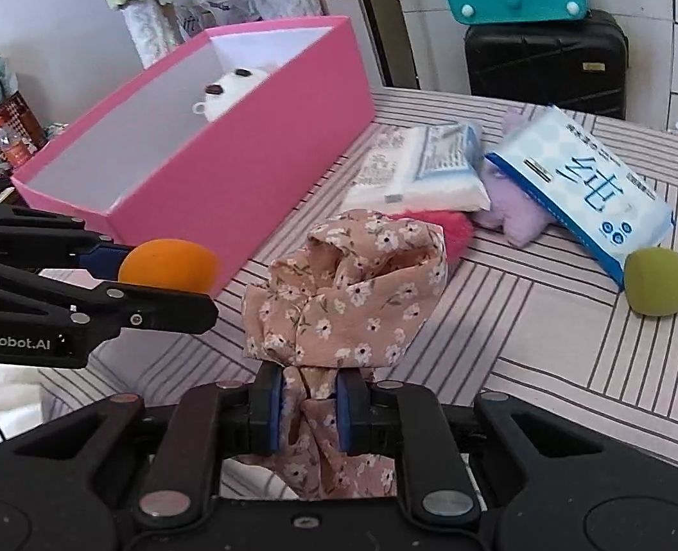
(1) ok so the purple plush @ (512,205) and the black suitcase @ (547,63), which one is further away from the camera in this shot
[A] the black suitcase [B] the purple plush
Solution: A
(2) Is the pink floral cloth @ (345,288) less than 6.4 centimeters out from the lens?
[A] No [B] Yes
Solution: A
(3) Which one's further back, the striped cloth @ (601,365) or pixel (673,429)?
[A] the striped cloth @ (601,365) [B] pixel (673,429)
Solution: A
